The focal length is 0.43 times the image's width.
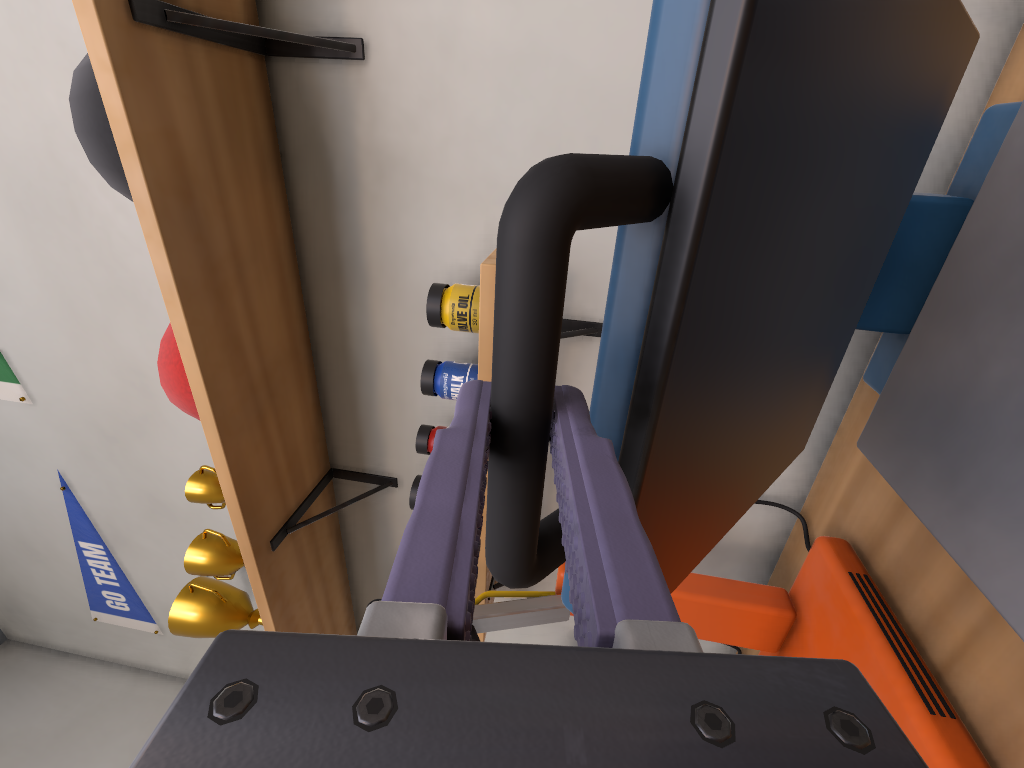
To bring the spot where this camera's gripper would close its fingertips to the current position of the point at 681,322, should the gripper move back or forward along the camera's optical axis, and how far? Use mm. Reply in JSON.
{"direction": "back", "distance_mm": 22}

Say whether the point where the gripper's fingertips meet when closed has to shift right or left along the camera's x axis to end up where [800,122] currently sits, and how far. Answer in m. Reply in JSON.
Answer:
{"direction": "right", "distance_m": 0.090}

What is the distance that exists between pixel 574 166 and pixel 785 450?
0.328 m

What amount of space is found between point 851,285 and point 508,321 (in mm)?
280

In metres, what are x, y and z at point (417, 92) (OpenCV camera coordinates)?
(-0.105, -0.324, 0.514)

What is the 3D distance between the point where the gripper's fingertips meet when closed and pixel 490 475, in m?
0.028

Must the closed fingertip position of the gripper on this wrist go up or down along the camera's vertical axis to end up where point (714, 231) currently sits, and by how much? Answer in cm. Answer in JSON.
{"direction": "up", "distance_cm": 5.3}

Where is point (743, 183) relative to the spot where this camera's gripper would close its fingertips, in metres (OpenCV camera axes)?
(0.066, -0.067, -0.029)

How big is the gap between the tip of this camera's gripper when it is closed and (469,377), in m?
0.414

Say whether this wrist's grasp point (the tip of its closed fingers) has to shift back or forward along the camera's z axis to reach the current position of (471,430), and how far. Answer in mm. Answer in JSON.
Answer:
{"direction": "back", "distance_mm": 40}

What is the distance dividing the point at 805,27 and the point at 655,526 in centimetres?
18.1

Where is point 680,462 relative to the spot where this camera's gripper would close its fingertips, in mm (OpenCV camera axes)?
(68, 26, 28)

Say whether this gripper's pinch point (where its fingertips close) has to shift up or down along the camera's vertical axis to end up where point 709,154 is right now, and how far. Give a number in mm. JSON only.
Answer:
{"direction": "up", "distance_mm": 69}

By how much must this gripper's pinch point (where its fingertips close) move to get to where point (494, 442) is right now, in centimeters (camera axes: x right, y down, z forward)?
(-0.9, 1.1, -2.0)

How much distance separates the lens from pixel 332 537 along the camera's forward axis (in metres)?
0.832

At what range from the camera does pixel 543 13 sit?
0.464 meters

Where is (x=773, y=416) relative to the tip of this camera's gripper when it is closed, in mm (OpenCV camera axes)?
(158, 13, 117)

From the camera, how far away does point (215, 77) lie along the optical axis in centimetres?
46.0

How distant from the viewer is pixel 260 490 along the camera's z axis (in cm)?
61.2

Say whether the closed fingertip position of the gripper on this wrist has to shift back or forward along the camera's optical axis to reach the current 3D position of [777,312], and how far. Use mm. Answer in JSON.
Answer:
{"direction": "forward", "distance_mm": 42}
